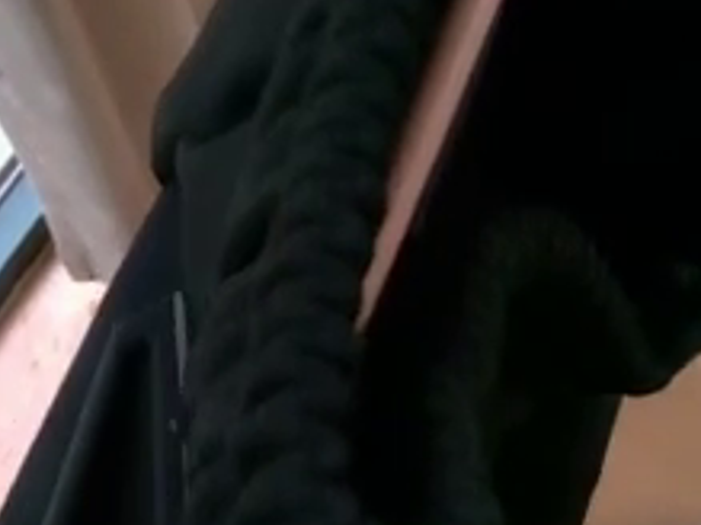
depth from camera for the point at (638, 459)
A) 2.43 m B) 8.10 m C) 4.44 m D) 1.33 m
D
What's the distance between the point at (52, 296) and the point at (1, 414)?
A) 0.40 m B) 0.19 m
B
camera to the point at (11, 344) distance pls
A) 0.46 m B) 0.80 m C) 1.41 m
C
